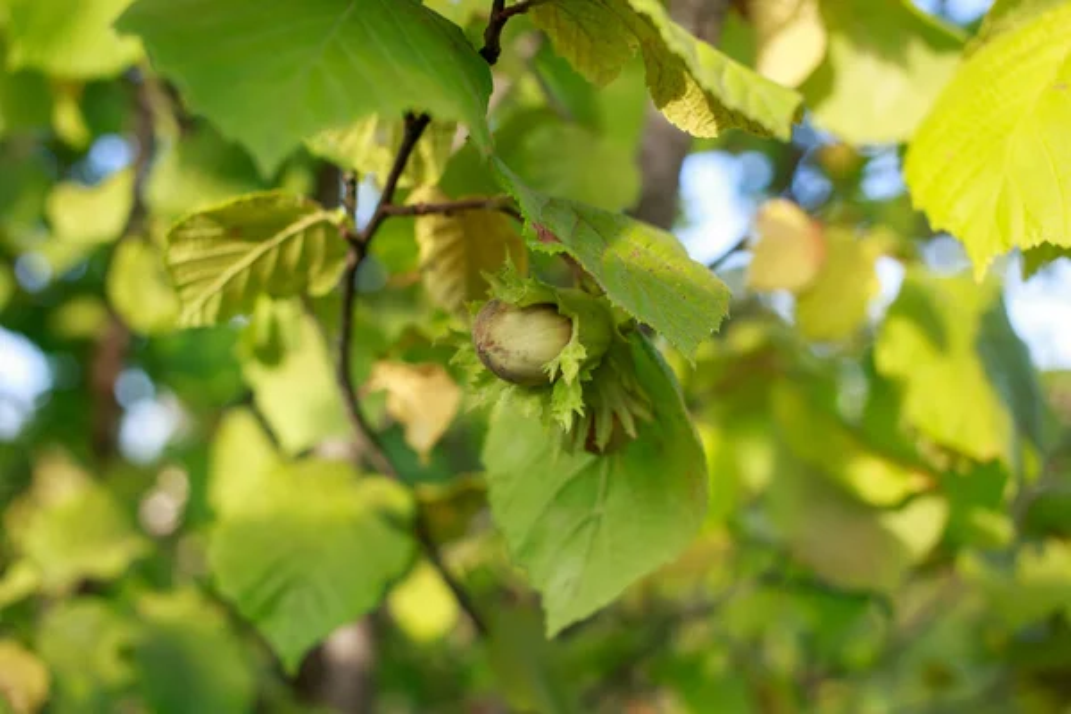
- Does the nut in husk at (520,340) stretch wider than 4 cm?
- Nope
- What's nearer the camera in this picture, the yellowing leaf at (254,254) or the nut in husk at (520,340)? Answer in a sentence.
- Between the yellowing leaf at (254,254) and the nut in husk at (520,340), the one that comes first in depth is the nut in husk.
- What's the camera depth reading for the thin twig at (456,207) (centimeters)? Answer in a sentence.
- The scene depth at the thin twig at (456,207) is 28.0 cm.
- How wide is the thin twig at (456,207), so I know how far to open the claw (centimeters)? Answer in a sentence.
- The width across the thin twig at (456,207) works out to 0.2 cm.
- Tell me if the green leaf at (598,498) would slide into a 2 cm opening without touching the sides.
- Nope
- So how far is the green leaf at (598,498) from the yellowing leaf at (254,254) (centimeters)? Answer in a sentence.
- In the real scene, the green leaf at (598,498) and the yellowing leaf at (254,254) are separated by 8.8 cm, point to point.
